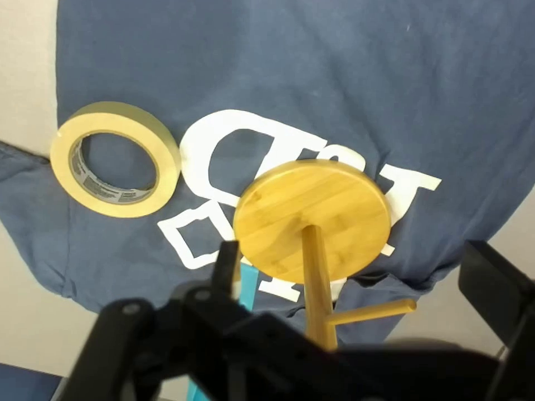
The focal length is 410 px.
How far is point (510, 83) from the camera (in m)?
0.336
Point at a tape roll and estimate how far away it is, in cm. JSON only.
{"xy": [112, 117], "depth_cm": 34.3}
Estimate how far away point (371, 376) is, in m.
0.086
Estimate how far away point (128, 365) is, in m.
0.089
